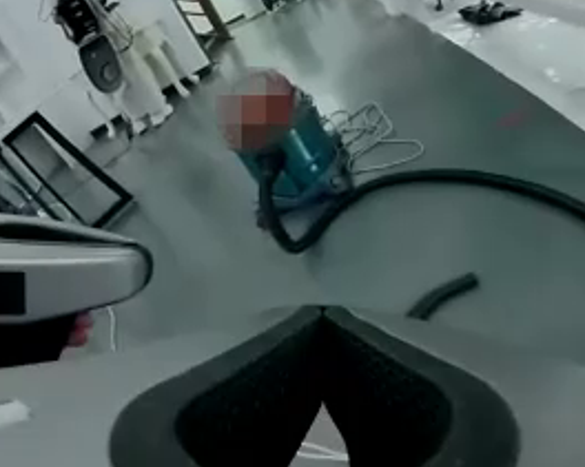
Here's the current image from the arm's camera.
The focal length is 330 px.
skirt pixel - Not in this picture
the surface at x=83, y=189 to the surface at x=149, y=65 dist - 1.29 metres
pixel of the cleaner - x=304, y=160
